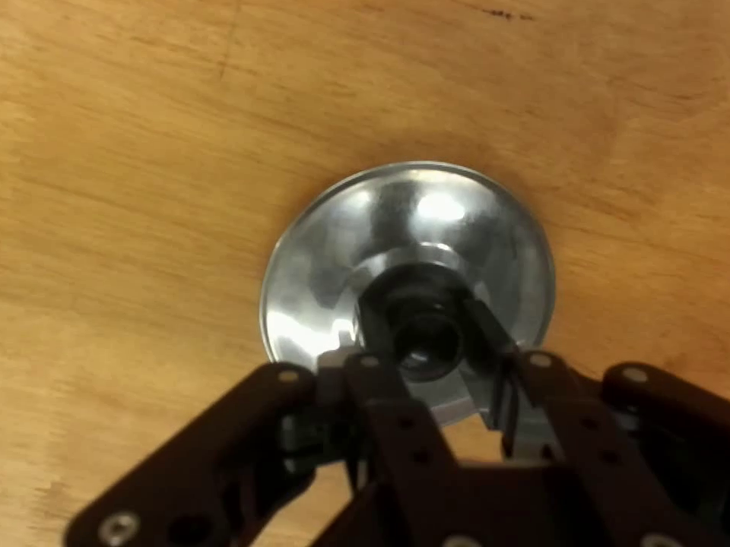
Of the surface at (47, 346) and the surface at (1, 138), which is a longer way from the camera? That's the surface at (47, 346).
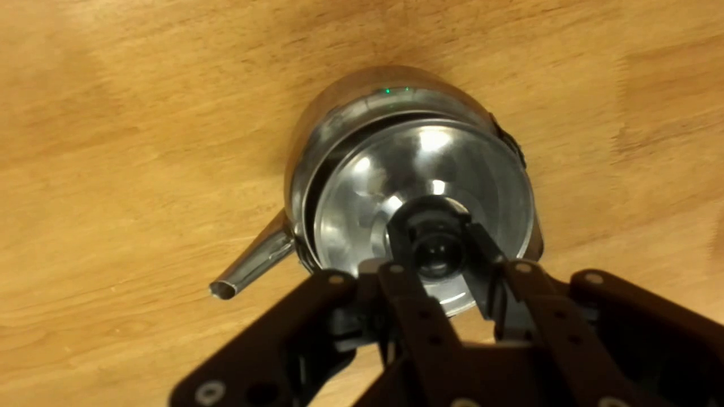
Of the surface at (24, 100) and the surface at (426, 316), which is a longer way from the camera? That's the surface at (24, 100).
